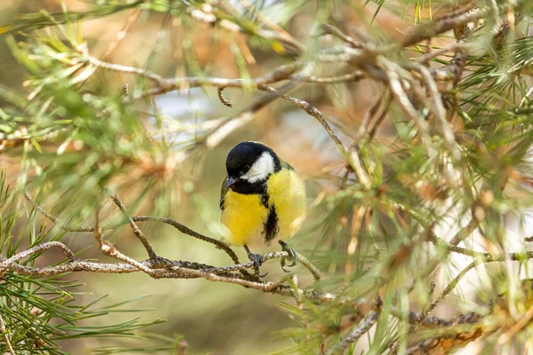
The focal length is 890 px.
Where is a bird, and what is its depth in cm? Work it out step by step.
Location: (261, 200)
Edge pixels: (249, 141), (265, 274)
Size in pixels = sqrt((265 - 249)^2 + (274 - 141)^2) = 134 px
Real size: about 9.0 cm
Distance = focal length * real size / size in pixels = 890 * 9.0 / 134 = 59.8 cm
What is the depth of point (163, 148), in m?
0.36
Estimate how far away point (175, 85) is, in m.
0.39
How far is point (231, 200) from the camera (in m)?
0.61
